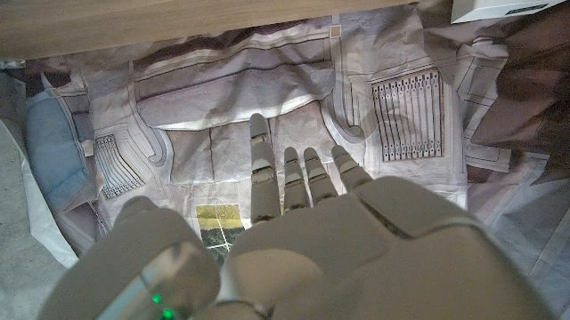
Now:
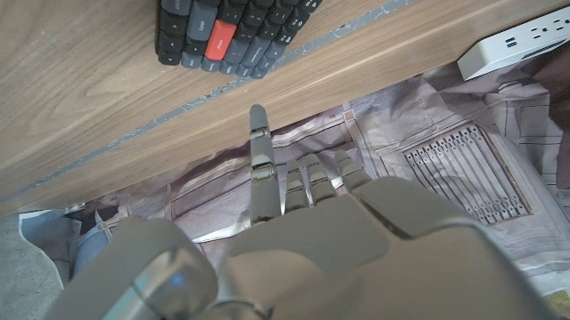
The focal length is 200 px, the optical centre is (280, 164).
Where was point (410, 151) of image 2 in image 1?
[378, 84]
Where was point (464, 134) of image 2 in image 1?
[426, 79]
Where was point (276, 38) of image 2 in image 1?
out of view
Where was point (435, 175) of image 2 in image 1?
[390, 112]
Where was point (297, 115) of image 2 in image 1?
[282, 13]
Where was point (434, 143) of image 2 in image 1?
[399, 81]
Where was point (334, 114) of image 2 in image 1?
[321, 25]
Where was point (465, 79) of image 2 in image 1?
[452, 22]
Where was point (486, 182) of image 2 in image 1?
[424, 126]
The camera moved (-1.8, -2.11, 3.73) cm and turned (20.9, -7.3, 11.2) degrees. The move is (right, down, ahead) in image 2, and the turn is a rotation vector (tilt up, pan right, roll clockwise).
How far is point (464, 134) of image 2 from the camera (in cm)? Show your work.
In image 1: (426, 79)
Lens distortion: small, but non-square pixels can throw off triangulation
Depth by eye ≈ 39.1 cm
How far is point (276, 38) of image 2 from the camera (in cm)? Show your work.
In image 1: out of view, so can't triangulate
Depth by eye ≈ 19.0 cm
